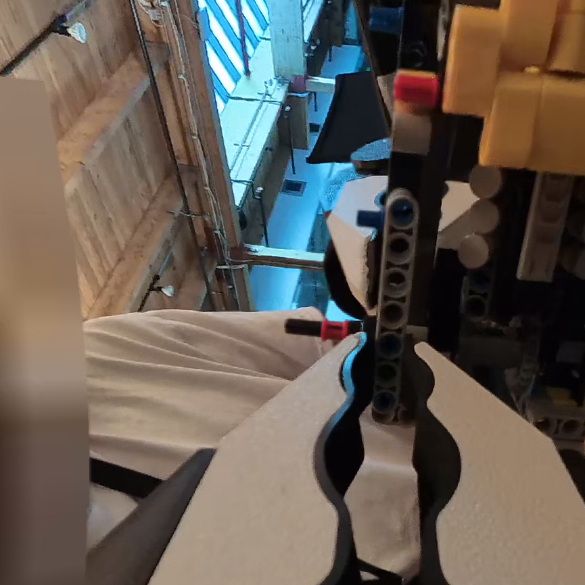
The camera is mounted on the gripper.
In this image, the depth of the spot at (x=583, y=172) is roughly 98 millimetres.
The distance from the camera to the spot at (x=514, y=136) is 99 millimetres.
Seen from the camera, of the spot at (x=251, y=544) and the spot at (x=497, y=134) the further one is the spot at (x=497, y=134).
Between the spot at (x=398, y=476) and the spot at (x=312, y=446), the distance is 305 millimetres.
